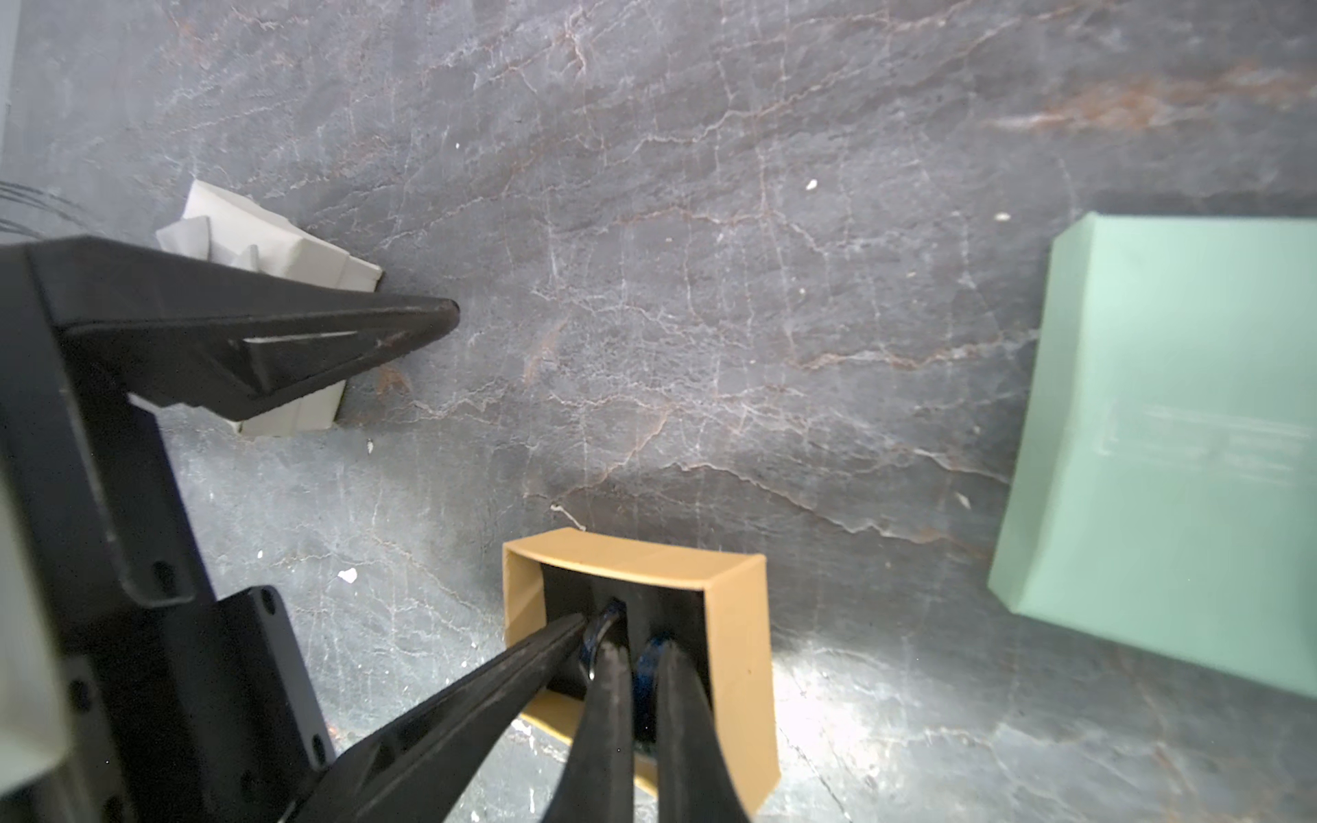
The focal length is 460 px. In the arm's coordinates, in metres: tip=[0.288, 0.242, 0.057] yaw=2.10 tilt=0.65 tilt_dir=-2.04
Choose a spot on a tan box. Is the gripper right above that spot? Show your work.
Tan box: at (729, 578)
Where the gripper would land: (709, 600)
Gap right in the picture ≈ 0.015 m
Gap up in the picture ≈ 0.018 m
Picture right, in the arm's axes = (cos(yaw), sin(yaw)) = (cos(2.10), sin(2.10)) = (-0.505, 0.863)
Picture up, in the arm's axes = (-sin(yaw), cos(yaw)) = (-0.863, -0.505)
Move = gap right · picture right + gap up · picture up = 0.015 · (-0.505, 0.863) + 0.018 · (-0.863, -0.505) = (-0.023, 0.004) m
New position = tip + move = (0.288, 0.242) + (-0.023, 0.004) = (0.265, 0.246) m
Length of the move = √((-0.023)² + 0.004²) = 0.023 m
Lined up (within 0.02 m)? 0.023 ≥ 0.02, so no
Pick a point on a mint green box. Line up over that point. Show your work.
Mint green box: at (1159, 538)
Where the gripper would land: (709, 600)
Gap right in the picture ≈ 0.094 m
Gap up in the picture ≈ 0.028 m
Picture right, in the arm's axes = (cos(yaw), sin(yaw)) = (cos(2.10), sin(2.10)) = (-0.505, 0.863)
Picture up, in the arm's axes = (-sin(yaw), cos(yaw)) = (-0.863, -0.505)
Move = gap right · picture right + gap up · picture up = 0.094 · (-0.505, 0.863) + 0.028 · (-0.863, -0.505) = (-0.072, 0.067) m
New position = tip + move = (0.288, 0.242) + (-0.072, 0.067) = (0.216, 0.309) m
Length of the move = √((-0.072)² + 0.067²) = 0.098 m
Already lined up (within 0.02 m)? 0.098 ≥ 0.02, so no
